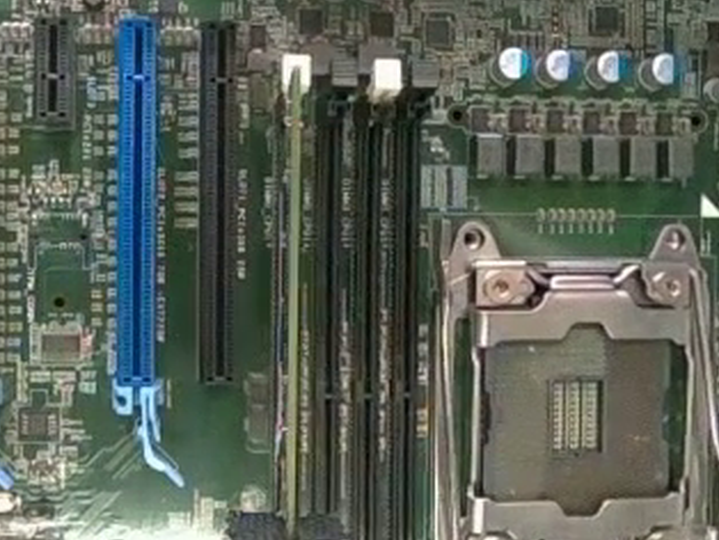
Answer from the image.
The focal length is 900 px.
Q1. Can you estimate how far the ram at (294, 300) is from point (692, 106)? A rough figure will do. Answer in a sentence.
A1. The 3D distance between point (692, 106) and the ram at (294, 300) comes to 122 mm.

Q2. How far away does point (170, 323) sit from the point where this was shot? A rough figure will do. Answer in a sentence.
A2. Point (170, 323) sits 227 mm from the camera.

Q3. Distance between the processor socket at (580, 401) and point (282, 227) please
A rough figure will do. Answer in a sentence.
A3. The segment joining the processor socket at (580, 401) and point (282, 227) has a length of 92 mm.

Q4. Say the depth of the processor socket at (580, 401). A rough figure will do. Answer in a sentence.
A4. The photo places the processor socket at (580, 401) at a depth of 247 mm.

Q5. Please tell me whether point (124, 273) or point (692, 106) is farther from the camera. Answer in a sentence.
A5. Between point (124, 273) and point (692, 106), the object deeper in the scene is point (692, 106).

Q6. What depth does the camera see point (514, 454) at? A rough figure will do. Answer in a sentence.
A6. The camera sees point (514, 454) at a depth of 244 mm.

